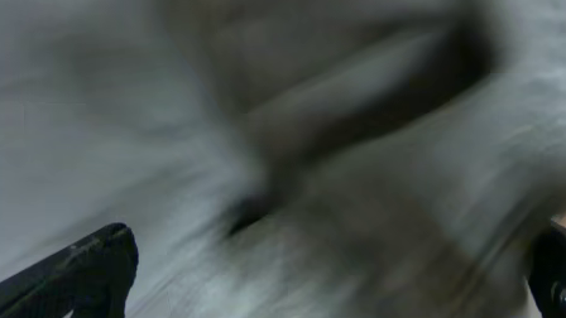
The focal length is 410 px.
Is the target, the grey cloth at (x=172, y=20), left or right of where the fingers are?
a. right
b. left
b.
